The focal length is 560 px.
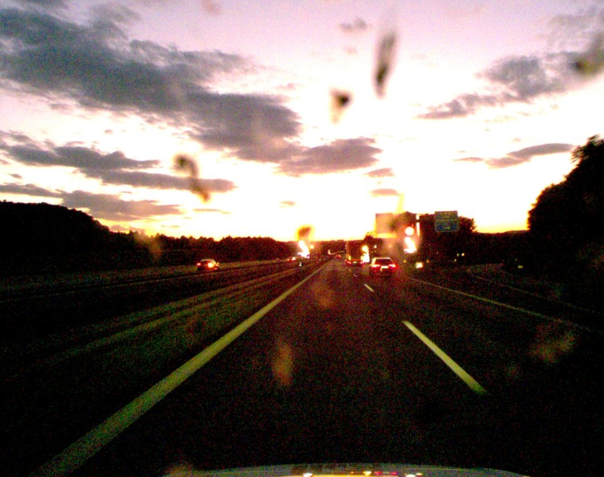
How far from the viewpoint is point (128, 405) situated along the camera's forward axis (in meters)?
5.85

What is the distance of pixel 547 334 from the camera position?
33.6ft

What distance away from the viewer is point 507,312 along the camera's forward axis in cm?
1425

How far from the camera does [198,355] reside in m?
8.74

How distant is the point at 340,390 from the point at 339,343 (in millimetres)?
3280

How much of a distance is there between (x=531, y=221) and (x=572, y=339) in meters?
63.9

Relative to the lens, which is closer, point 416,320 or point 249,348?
point 249,348

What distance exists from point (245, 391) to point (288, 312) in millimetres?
8845

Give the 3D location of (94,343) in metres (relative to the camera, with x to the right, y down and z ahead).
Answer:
(-2.55, 1.27, 6.96)

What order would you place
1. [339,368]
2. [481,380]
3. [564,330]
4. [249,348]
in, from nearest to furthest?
[481,380] < [339,368] < [249,348] < [564,330]

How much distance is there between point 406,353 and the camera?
28.0 feet

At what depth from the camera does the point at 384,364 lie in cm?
763

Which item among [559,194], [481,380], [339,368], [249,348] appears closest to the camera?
[481,380]

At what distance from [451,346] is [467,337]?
1109mm

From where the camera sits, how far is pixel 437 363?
7.66m

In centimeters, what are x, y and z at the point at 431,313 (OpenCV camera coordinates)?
(337, 193, 1433)

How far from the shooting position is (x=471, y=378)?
21.8 feet

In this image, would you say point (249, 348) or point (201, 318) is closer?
point (249, 348)

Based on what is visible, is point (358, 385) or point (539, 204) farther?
point (539, 204)

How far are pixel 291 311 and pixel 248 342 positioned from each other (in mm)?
5823

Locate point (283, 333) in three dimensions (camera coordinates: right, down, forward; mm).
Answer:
(-368, 1878, 11077)

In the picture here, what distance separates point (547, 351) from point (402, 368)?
274 centimetres

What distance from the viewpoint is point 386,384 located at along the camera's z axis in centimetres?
638
